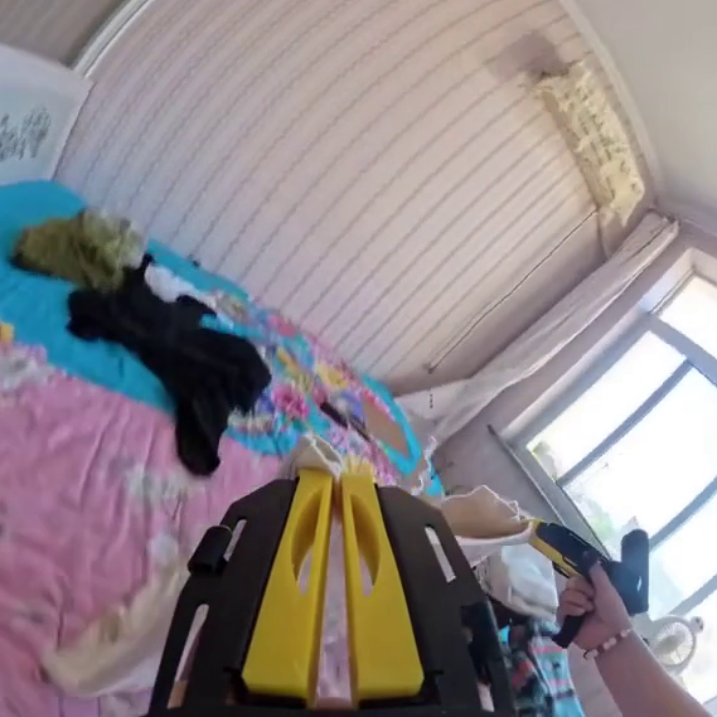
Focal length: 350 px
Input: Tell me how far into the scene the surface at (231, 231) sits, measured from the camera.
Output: 1.580 m, roughly.
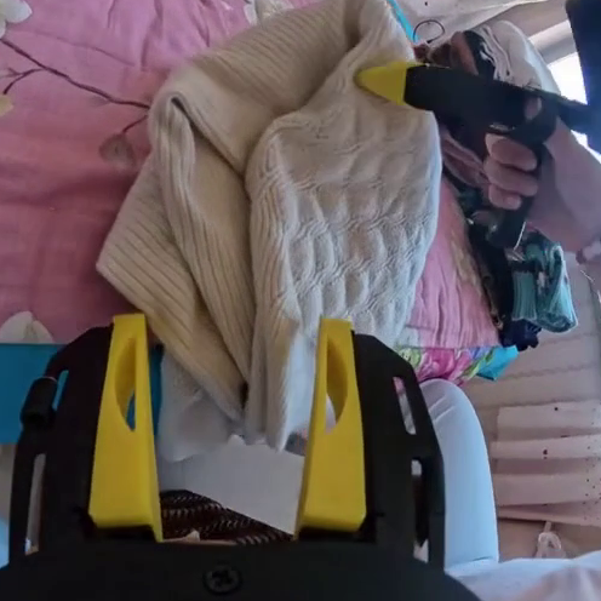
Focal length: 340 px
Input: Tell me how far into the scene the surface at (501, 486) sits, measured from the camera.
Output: 1.172 m, roughly.
